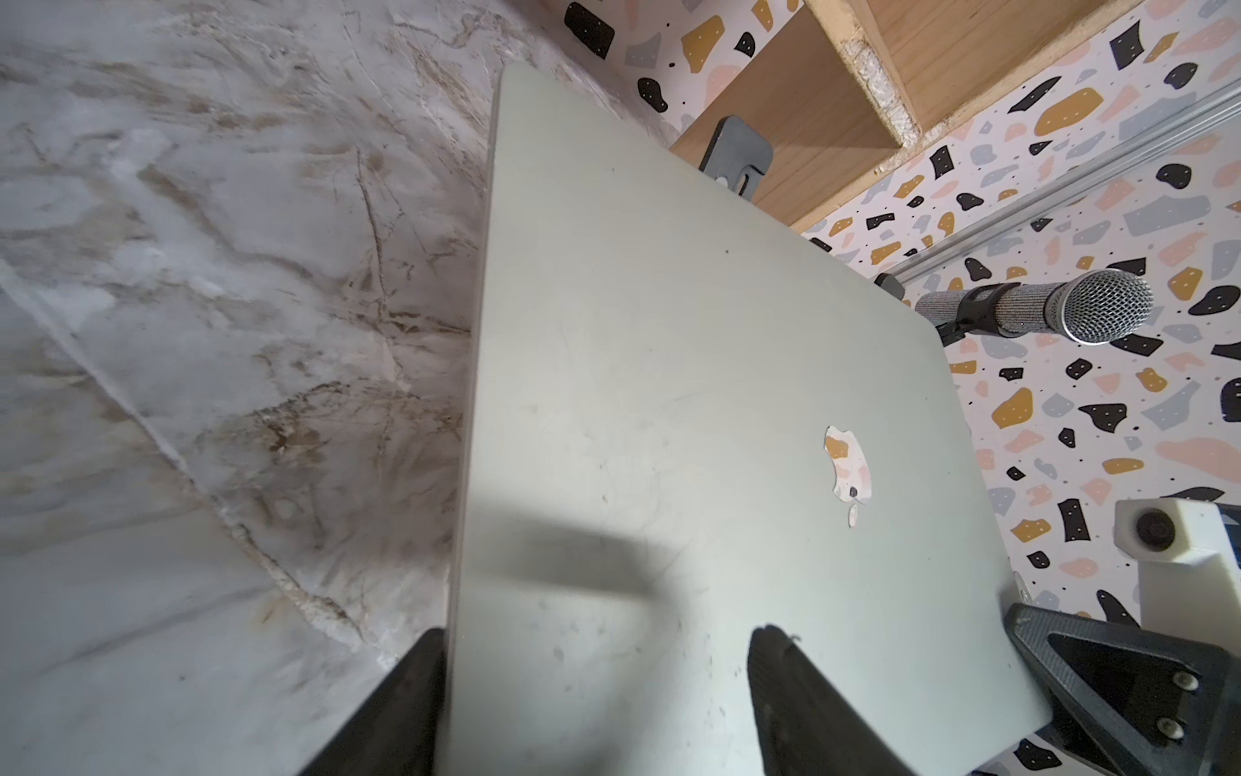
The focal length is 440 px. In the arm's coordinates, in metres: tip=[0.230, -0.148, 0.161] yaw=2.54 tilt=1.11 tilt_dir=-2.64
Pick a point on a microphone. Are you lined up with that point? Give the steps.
Microphone: at (1092, 308)
Going straight down, the gripper lands at: (613, 651)
Error right in the image ~ 0.355 m
Error up in the image ~ 0.200 m
Image right, in the arm's axes = (cos(yaw), sin(yaw)) = (cos(2.54), sin(2.54)) = (-0.824, 0.566)
Image up, in the arm's axes = (-sin(yaw), cos(yaw)) = (-0.566, -0.824)
Move = error right * image right + error up * image up = 0.355 * (-0.824, 0.566) + 0.200 * (-0.566, -0.824) = (-0.406, 0.036) m
New position = tip + move = (0.230, -0.148) + (-0.406, 0.036) = (-0.176, -0.112) m
Distance to move = sqrt((-0.406)**2 + 0.036**2) = 0.408 m
Lined up (within 0.02 m)? 0.408 >= 0.02, so no
